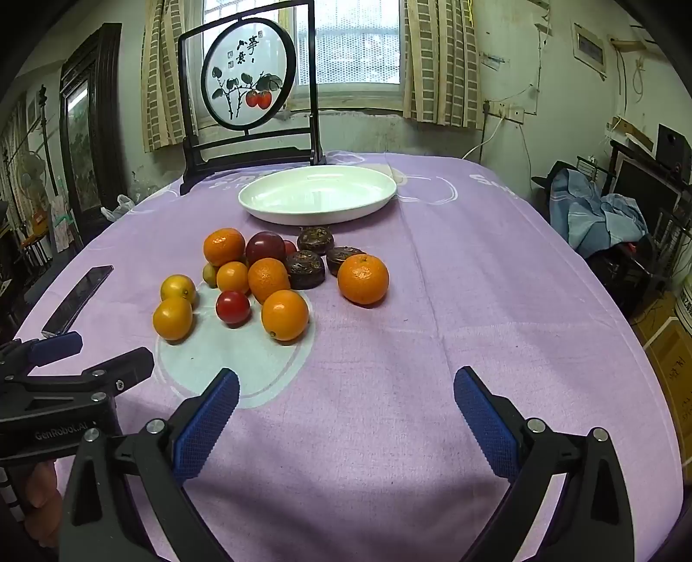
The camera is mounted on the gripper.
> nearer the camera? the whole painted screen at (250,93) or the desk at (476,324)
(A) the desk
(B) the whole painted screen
(A) the desk
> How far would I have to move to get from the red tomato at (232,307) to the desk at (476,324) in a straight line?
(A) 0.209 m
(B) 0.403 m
(A) 0.209 m
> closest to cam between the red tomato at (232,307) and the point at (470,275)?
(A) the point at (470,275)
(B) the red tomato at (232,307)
(B) the red tomato at (232,307)
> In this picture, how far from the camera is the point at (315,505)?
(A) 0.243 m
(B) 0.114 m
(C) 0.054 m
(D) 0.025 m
(B) 0.114 m
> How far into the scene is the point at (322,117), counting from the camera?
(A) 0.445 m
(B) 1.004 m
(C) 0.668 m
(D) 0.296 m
(B) 1.004 m
